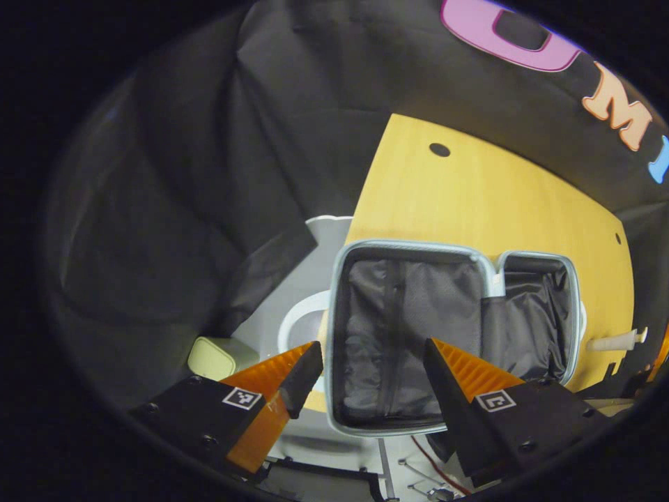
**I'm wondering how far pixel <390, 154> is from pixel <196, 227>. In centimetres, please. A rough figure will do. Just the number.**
53

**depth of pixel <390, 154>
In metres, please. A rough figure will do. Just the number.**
0.44

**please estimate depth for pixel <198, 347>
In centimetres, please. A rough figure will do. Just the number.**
65

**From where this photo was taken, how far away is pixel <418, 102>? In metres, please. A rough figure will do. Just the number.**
0.41

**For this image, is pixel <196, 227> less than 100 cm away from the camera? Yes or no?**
Yes

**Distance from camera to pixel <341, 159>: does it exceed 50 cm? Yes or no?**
Yes

